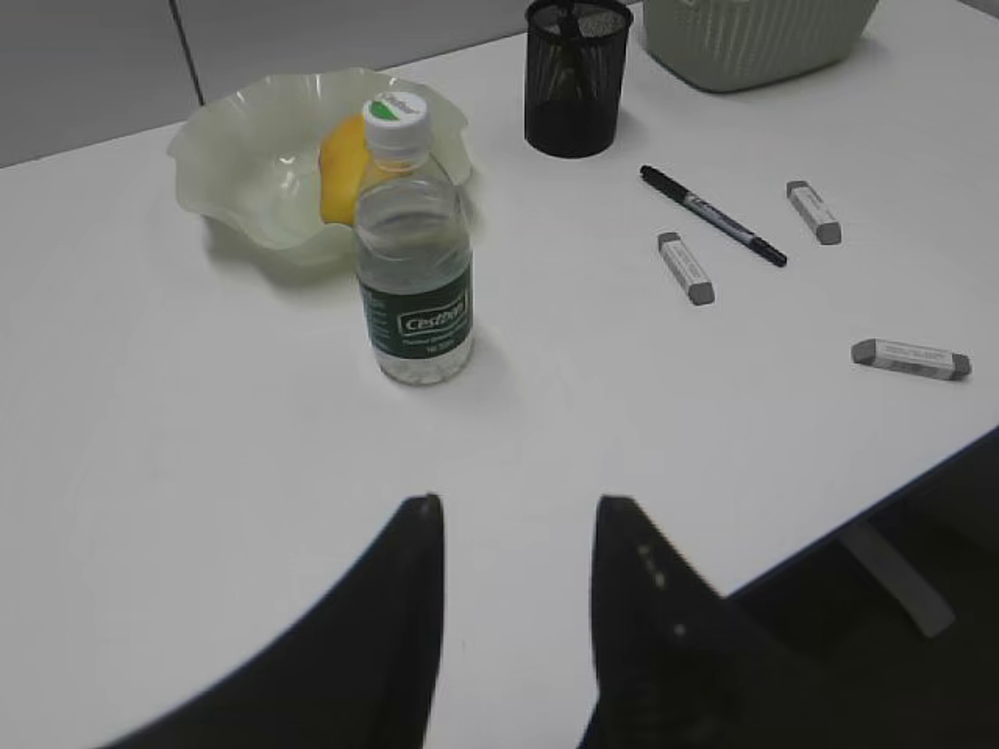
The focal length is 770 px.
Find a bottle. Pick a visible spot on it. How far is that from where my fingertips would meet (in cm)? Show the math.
Where the fingertips would meet: pixel (517, 573), depth ≈ 12.0 cm
Bottle: pixel (414, 253), depth ≈ 38.5 cm
Forward = object depth - fingertip depth = 38.5 - 12.0 = 26.5 cm
Right of the fingertips ≈ -4.6 cm
Down from the fingertips ≈ -8.2 cm
Straight-line distance = √(forward² + right² + down²) = √(26.5² + (-4.6)² + (-8.2)²) = 28.1 cm
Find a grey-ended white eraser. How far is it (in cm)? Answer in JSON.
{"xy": [885, 354], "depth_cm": 45.7}
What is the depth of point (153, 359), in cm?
47.0
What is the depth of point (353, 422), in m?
0.436
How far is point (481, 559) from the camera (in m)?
0.378
